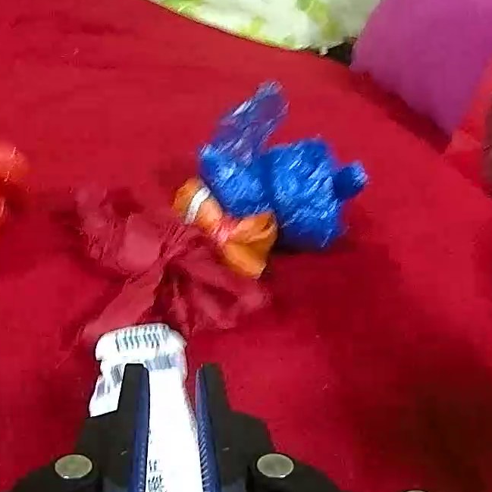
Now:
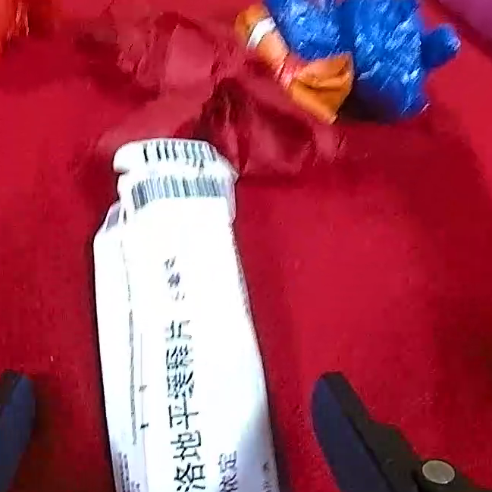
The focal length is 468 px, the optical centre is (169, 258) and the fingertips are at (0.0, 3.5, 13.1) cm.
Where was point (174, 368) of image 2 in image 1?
[153, 490]
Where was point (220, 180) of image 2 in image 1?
[172, 354]
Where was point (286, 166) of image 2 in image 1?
[223, 323]
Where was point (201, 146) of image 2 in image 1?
[156, 329]
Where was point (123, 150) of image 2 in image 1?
[101, 341]
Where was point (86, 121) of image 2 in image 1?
[69, 299]
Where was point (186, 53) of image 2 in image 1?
[139, 237]
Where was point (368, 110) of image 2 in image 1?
[292, 249]
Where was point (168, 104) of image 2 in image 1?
[129, 293]
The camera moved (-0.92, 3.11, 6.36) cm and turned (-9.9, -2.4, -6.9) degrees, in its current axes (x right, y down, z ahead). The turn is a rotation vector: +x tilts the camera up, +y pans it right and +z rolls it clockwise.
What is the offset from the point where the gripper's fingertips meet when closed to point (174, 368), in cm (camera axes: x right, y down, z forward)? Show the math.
In image 1: (153, 490)
Lens distortion: too large to triangulate
Estimated depth ≈ 11.0 cm
Right of the camera = (x − centre x) × depth ÷ focal length = (174 − 169) × 11.0 ÷ 468 = 0.1 cm
Down from the camera = (y − centre y) × depth ÷ focal length = (368 − 258) × 11.0 ÷ 468 = 2.6 cm
From the fingertips = (right, down, depth) − fingertips = (0.1, 2.6, 11.0) − (0.0, 3.5, 13.1) = (0.1, -0.9, -2.1) cm
Between the fingers? maybe
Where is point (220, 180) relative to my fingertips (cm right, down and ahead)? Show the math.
In image 1: (172, 354)
Lens distortion: small
Without the rotation = (172, 354) rotated by (9.9, 2.4, 6.9) degrees = (185, 273)
Disparity in y = 273 − 180 = 93 px
Pixels from centre = 273 − 258 = 15 px
Depth = (focal length × move down − pixels from centre × move ahead) ÷ disparity = (468 × 3.11 − 15 × 6.36) ÷ 93 = (1455.48 − 95.4) ÷ 93 = 1360.08 ÷ 93 = 14.6 cm
Right of the camera = (x − centre x) × depth ÷ focal length = (220 − 169) × 14.6 ÷ 468 = 1.6 cm
Down from the camera = (y − centre y) × depth ÷ focal length = (180 − 258) × 14.6 ÷ 468 = -2.4 cm
From the fingertips = (right, down, depth) − fingertips = (1.6, -2.4, 14.6) − (0.0, 3.5, 13.1) = (1.6, -5.9, 1.5) cm
Between the fingers? no
